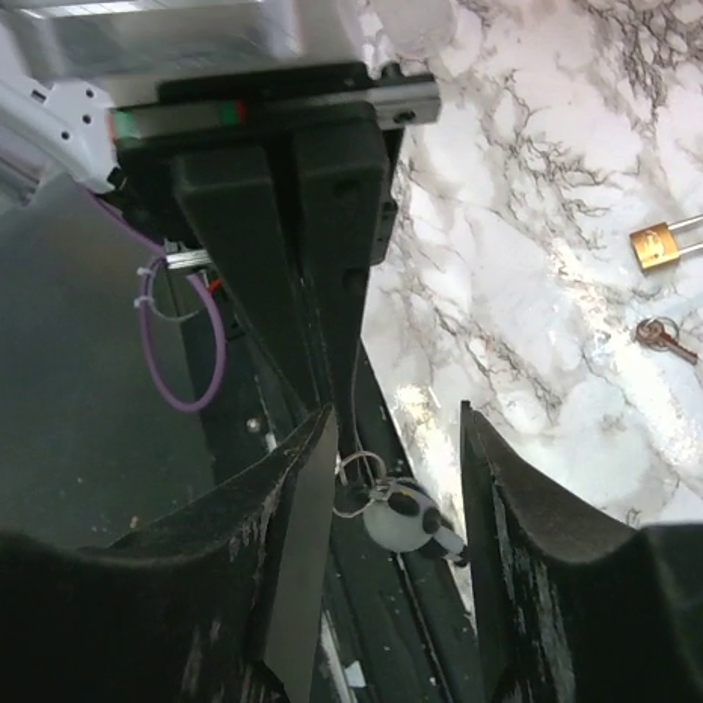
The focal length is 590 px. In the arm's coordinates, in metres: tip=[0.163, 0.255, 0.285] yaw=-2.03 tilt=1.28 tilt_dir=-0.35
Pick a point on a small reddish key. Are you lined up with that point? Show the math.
Small reddish key: at (664, 338)
Where the gripper would land if lowered vertically: (554, 521)
Offset right in the image: about 0.085 m
Offset up in the image: about 0.115 m
Image right, in the arm's axes = (cos(yaw), sin(yaw)) = (cos(-2.03), sin(-2.03)) = (-0.443, -0.896)
Image up, in the arm's axes = (-sin(yaw), cos(yaw)) = (0.896, -0.443)
Move = offset right * image right + offset up * image up = 0.085 * (-0.443, -0.896) + 0.115 * (0.896, -0.443) = (0.065, -0.127) m
Target = tip + move = (0.163, 0.255) + (0.065, -0.127) = (0.228, 0.128) m
Distance to move = sqrt(0.065^2 + (-0.127)^2) = 0.143 m
Lined up (within 0.02 m)? 0.143 >= 0.02, so no
